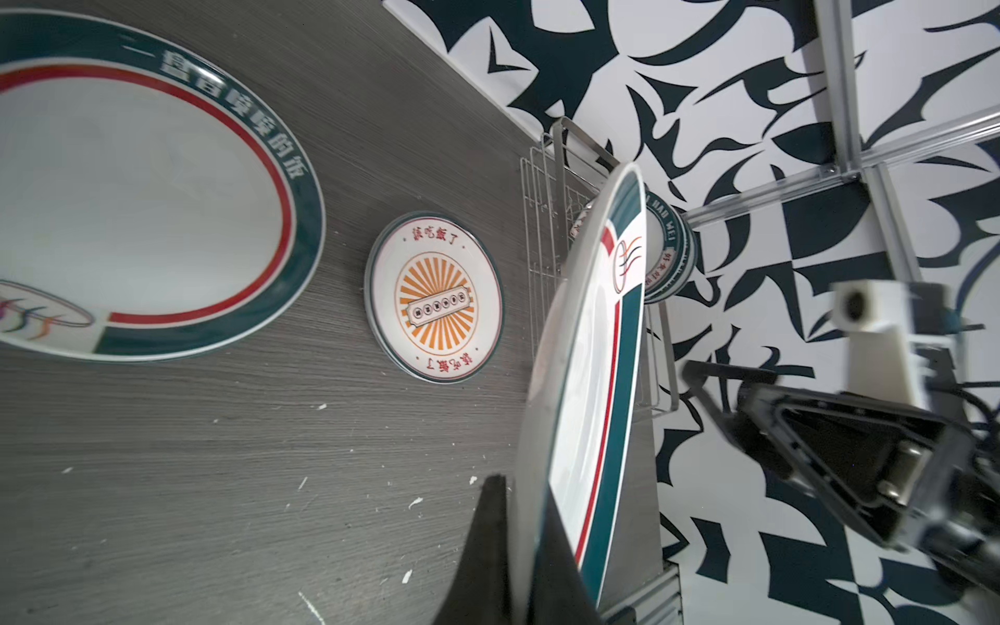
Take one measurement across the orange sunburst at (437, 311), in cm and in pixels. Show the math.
Real size ≈ 10.8 cm
Edge pixels: (430, 253), (443, 353)
Size in pixels = √((443 - 430)² + (353 - 253)²) = 101 px
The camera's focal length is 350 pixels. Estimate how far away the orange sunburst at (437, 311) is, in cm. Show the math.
Depth = focal length · real size / size in pixels = 350 · 10.8 / 101 = 37.4 cm
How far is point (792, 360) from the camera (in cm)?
68.8
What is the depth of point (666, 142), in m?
0.682
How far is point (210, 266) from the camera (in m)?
0.248
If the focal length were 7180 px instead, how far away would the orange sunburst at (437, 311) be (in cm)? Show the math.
Depth = focal length · real size / size in pixels = 7180 · 10.8 / 101 = 767.8 cm
